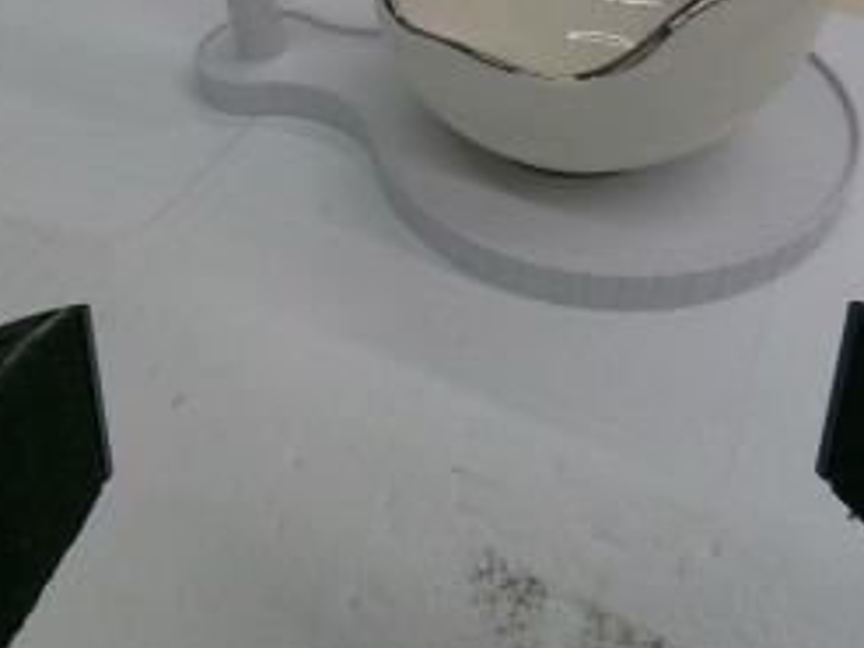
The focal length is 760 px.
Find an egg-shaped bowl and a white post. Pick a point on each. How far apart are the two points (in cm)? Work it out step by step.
Egg-shaped bowl: at (599, 12), depth: about 27.7 cm
White post: at (253, 26), depth: about 30.7 cm
Offset in the image plane: about 13.2 cm
Depth offset = 30.7 - 27.7 = 3.0 cm
Straight-line distance = sqrt(offset in the image plane^2 + depth offset^2) = sqrt(13.2^2 + 3.0^2) = 13.5 cm
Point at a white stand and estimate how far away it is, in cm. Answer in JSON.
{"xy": [666, 236], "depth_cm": 23.6}
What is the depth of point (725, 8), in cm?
18.1
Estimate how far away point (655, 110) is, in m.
0.20
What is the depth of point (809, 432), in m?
0.20
